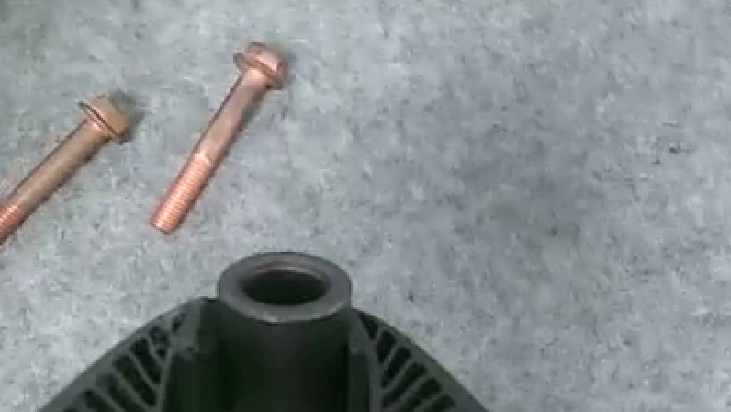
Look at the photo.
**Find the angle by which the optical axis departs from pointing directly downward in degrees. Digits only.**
14

